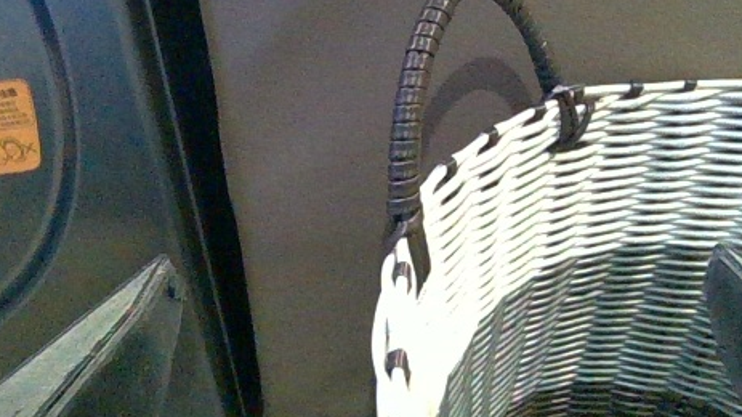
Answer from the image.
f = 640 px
Seen from the wrist camera, the woven basket located at (547, 368) is offset from the fingertips by 10.4 cm to the right.
Seen from the wrist camera, the woven basket located at (547, 368) sits off the gripper axis vertically, at 27.9 cm down.
Right now, the dark arched handle located at (412, 92) is 13.2 cm from the gripper tips.
The remaining forward travel before the fingers are even with the woven basket located at (547, 368) is 20.6 cm.
